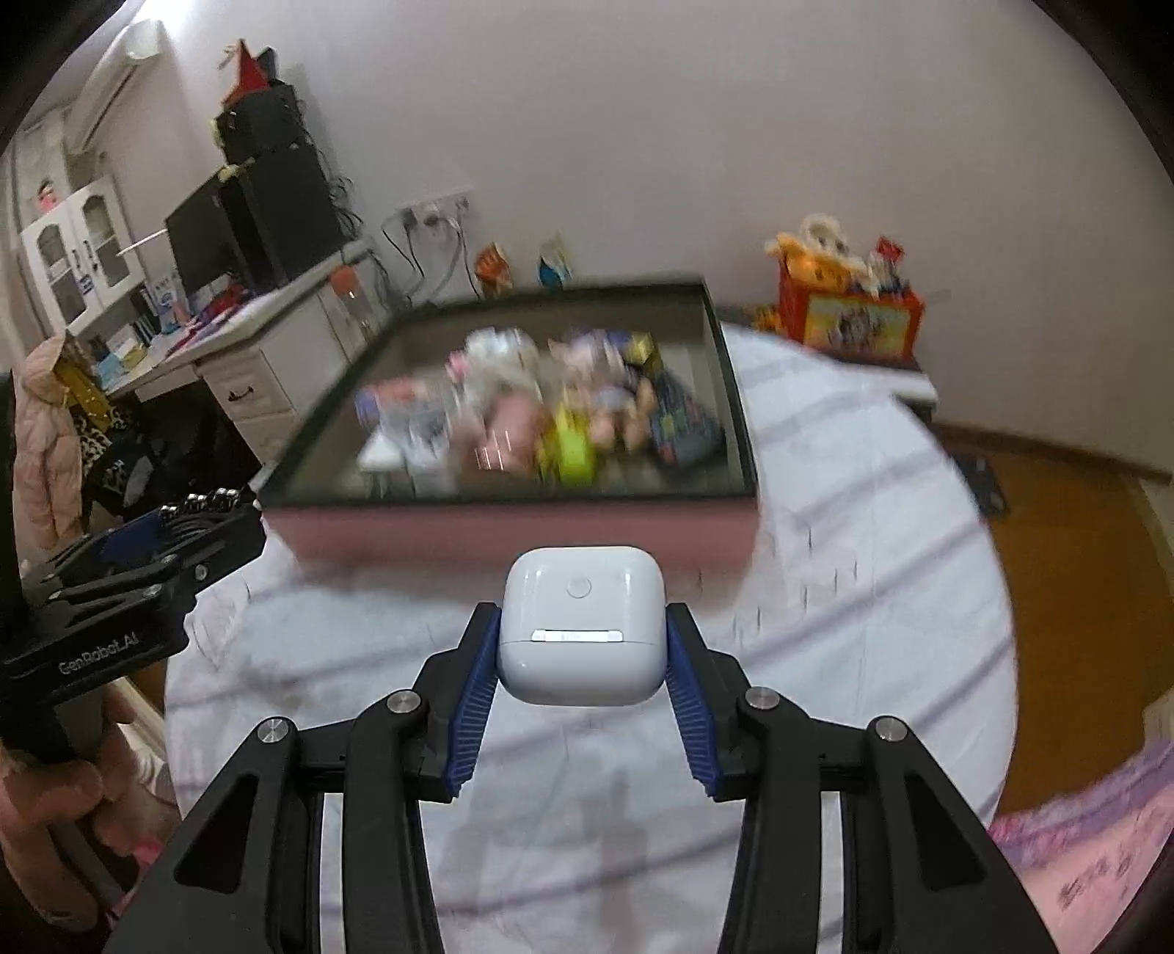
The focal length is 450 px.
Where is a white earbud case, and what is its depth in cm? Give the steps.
Position in the image: (580, 624)
Edges: (500, 626), (666, 626)
Size in the image = 666 - 500 = 166 px
Real size ≈ 4.0 cm
Distance = focal length × real size / size in the image = 450 × 4.0 / 166 = 10.8 cm
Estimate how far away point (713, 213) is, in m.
0.898
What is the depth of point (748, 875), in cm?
4.1
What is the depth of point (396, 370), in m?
0.376
